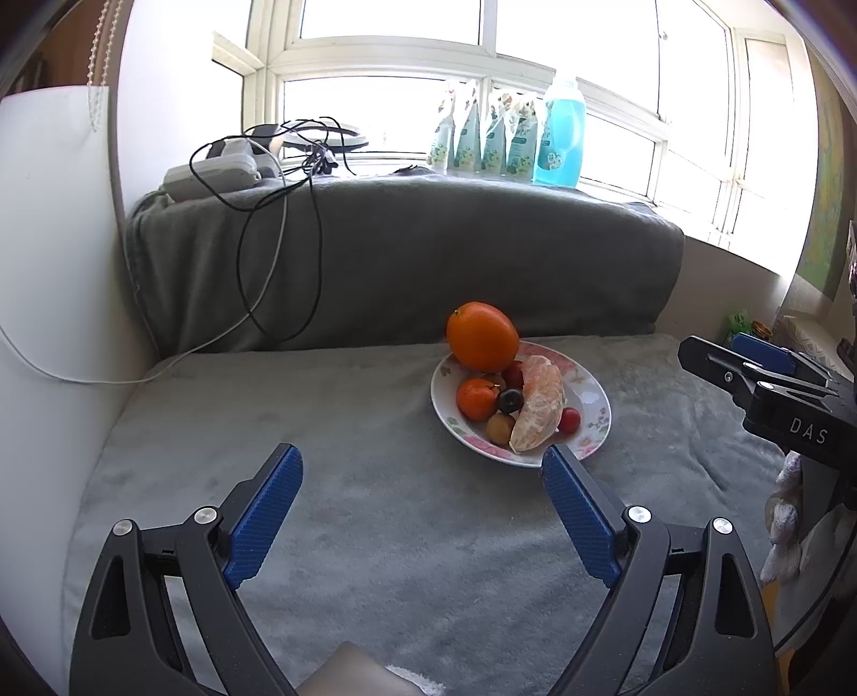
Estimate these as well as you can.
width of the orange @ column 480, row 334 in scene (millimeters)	73
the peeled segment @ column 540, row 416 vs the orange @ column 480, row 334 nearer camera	peeled segment
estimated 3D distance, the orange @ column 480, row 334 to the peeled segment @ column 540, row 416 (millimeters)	93
